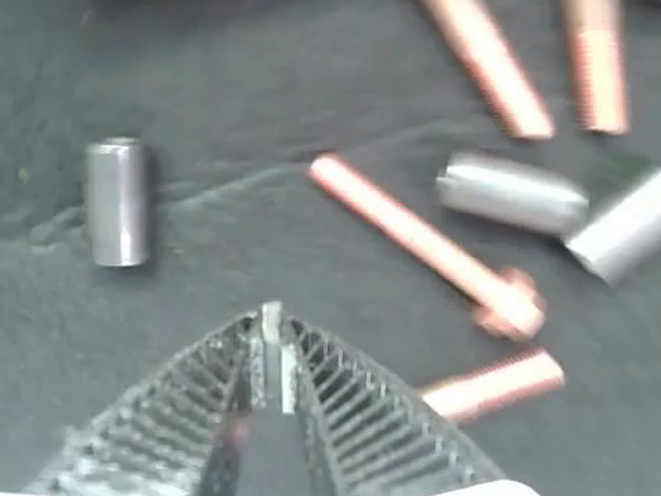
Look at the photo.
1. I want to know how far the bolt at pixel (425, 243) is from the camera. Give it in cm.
The camera is 17.0 cm from the bolt at pixel (425, 243).
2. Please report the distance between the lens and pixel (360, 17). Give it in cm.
Somewhere near 15.2 cm.
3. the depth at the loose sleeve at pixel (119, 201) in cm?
The depth is 16.8 cm.
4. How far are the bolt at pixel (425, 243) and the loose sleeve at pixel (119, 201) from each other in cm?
roughly 8.3 cm
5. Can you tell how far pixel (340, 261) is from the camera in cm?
18.1 cm or so.
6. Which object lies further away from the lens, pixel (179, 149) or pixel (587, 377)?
I'd go with pixel (587, 377).
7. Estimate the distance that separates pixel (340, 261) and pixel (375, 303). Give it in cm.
About 1.7 cm.
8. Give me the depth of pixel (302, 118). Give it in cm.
It's 16.1 cm away.
